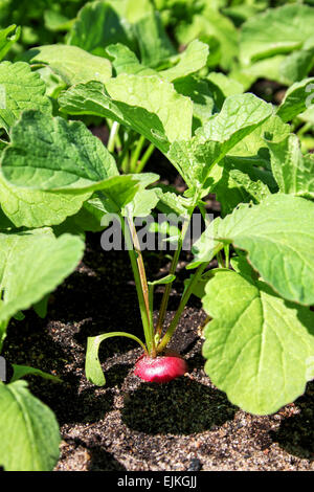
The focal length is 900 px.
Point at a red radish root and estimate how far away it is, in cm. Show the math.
Location: (160, 369)
Edge pixels: (134, 371), (186, 366)
Size in the image = √((186 − 134)² + (371 − 366)²) = 52 px
Physical size ≈ 2.9 cm
Depth = focal length × physical size / size in the image = 900 × 2.9 / 52 = 50.2 cm
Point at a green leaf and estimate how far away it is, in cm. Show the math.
Location: (135, 106)
Edge pixels: (62, 93), (191, 119)
Size in the image = √((191 − 62)² + (119 − 93)²) = 132 px
Physical size ≈ 7.5 cm
Depth = focal length × physical size / size in the image = 900 × 7.5 / 132 = 51.1 cm
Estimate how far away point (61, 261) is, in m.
0.406
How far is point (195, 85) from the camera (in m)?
0.597
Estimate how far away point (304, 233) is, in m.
0.445
